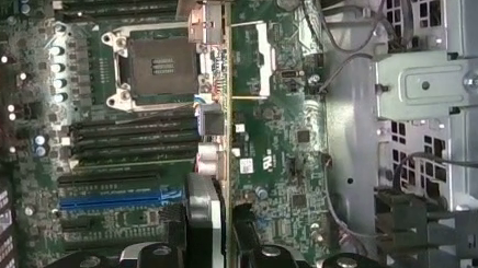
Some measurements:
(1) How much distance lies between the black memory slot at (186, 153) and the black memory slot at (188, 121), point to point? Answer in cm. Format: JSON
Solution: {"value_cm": 2.8}
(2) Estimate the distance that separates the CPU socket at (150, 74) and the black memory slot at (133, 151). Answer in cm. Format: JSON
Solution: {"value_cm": 7.0}
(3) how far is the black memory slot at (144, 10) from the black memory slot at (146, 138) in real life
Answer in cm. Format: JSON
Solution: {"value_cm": 11.3}
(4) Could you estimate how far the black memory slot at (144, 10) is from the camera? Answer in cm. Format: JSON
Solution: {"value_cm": 37.8}
